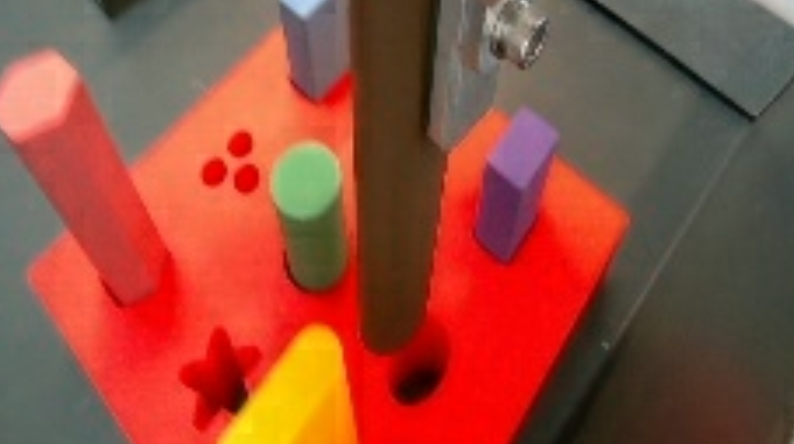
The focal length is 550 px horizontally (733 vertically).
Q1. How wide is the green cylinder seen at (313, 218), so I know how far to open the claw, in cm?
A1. 2.7cm.

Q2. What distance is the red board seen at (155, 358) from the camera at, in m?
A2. 0.264m.

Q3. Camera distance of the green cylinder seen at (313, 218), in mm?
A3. 239mm.

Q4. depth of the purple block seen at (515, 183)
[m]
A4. 0.242m.

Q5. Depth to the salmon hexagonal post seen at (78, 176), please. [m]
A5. 0.219m.

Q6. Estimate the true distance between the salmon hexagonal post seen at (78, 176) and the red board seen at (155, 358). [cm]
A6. 8.1cm.

